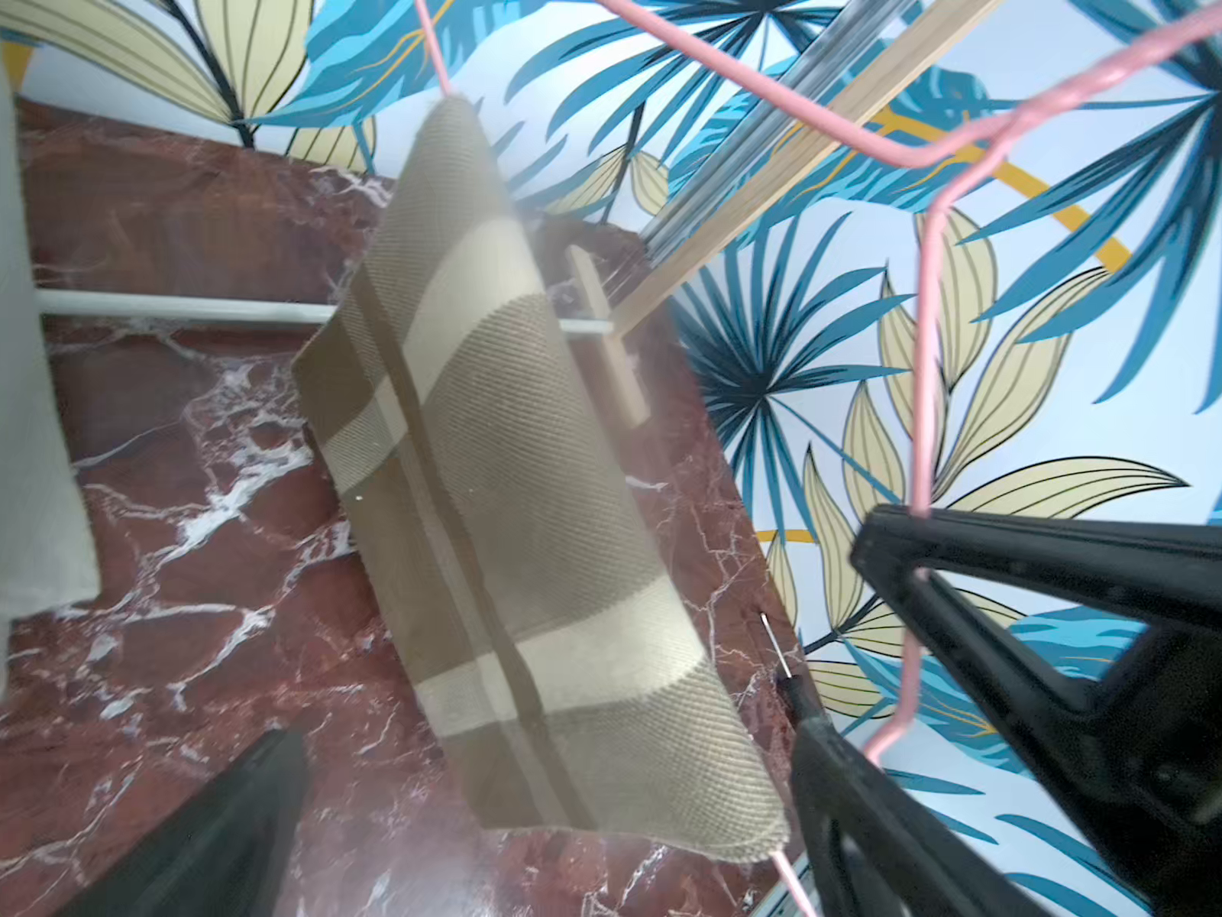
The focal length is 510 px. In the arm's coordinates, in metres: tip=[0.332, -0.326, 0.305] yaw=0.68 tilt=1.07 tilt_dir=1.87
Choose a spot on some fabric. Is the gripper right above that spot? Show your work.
Fabric: at (573, 701)
Where the gripper would land: (273, 745)
Error right in the picture ≈ 0.080 m
Error up in the picture ≈ 0.015 m
Picture right, in the arm's axes = (cos(yaw), sin(yaw)) = (cos(0.68), sin(0.68)) = (0.778, 0.629)
Picture up, in the arm's axes = (-sin(yaw), cos(yaw)) = (-0.629, 0.778)
Move = error right × picture right + error up × picture up = 0.080 × (0.778, 0.629) + 0.015 × (-0.629, 0.778) = (0.053, 0.062) m
Target = tip + move = (0.332, -0.326) + (0.053, 0.062) = (0.385, -0.264) m
Length of the move = √(0.053² + 0.062²) = 0.082 m
Lined up (within 0.02 m)? 0.082 ≥ 0.02, so no
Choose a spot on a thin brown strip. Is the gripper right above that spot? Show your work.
Thin brown strip: at (523, 689)
Where the gripper would land: (273, 745)
Error right in the picture ≈ 0.077 m
Error up in the picture ≈ 0.022 m
Picture right, in the arm's axes = (cos(yaw), sin(yaw)) = (cos(0.68), sin(0.68)) = (0.778, 0.629)
Picture up, in the arm's axes = (-sin(yaw), cos(yaw)) = (-0.629, 0.778)
Move = error right × picture right + error up × picture up = 0.077 × (0.778, 0.629) + 0.022 × (-0.629, 0.778) = (0.046, 0.066) m
Target = tip + move = (0.332, -0.326) + (0.046, 0.066) = (0.378, -0.260) m
Length of the move = √(0.046² + 0.066²) = 0.080 m
Lined up (within 0.02 m)? 0.080 ≥ 0.02, so no
